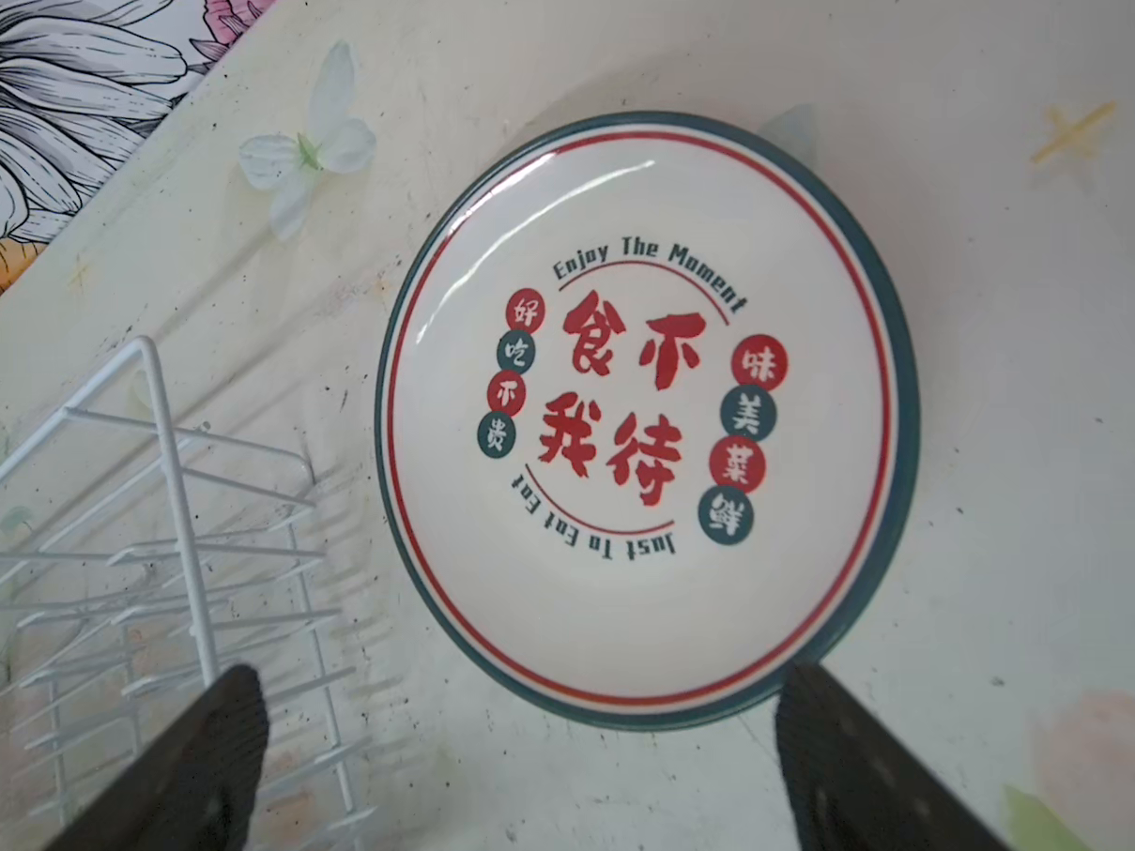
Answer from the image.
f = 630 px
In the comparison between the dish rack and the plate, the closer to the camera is the plate.
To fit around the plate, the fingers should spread 8 inches.
